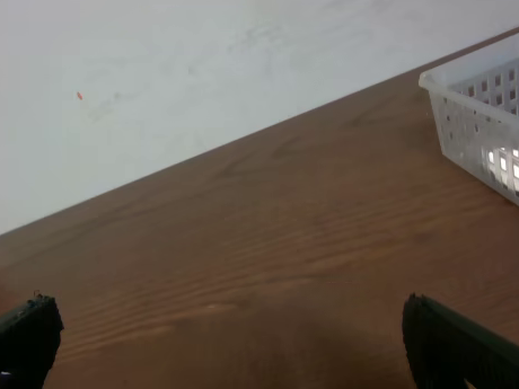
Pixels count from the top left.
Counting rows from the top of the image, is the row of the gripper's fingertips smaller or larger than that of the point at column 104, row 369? Smaller.
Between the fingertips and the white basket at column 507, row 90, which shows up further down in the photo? The fingertips.
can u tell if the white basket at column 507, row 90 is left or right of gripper Right.
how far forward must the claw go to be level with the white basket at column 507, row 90 About 291 mm.
